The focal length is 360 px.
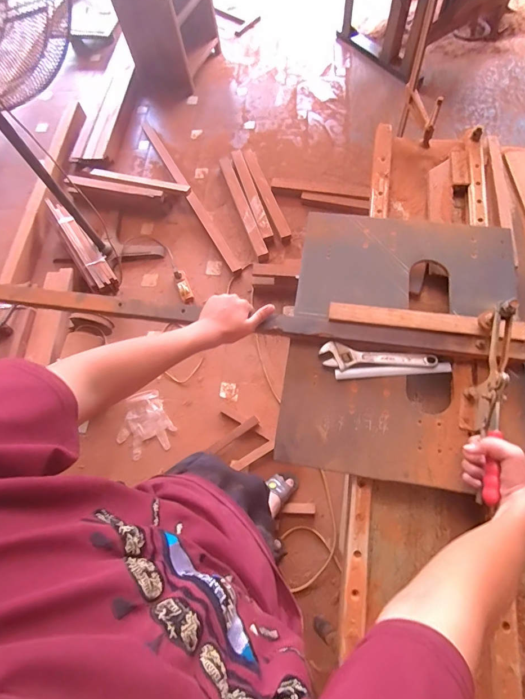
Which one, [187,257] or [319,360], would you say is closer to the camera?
[319,360]

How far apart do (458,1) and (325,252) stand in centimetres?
214.1

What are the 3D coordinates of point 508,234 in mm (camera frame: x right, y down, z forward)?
(492, -231, 705)

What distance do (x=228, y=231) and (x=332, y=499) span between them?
131.3cm

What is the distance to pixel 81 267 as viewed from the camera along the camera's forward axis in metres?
1.661

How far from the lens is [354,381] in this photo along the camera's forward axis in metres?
0.619

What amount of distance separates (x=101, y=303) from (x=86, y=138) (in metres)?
1.928

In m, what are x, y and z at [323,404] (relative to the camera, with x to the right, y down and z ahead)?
(0.103, 0.091, 0.615)

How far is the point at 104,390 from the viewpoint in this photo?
42.1cm

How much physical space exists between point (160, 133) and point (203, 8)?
78.7 cm

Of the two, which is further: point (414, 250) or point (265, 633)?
point (414, 250)

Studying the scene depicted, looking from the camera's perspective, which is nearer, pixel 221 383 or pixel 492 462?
pixel 492 462

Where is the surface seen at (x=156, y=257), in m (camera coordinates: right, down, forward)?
(-0.518, -0.450, 1.766)

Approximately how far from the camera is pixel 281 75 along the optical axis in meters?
2.215

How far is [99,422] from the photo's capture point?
5.031ft

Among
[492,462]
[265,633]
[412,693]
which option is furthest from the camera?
[492,462]

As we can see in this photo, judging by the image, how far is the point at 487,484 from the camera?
0.478 m

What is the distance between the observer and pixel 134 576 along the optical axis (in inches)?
10.09

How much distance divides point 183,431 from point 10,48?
1.366 m

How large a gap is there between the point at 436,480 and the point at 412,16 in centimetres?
259.4

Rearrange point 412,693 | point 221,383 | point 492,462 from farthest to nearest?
point 221,383
point 492,462
point 412,693

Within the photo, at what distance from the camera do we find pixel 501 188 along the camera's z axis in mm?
778

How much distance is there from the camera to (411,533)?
0.584 meters
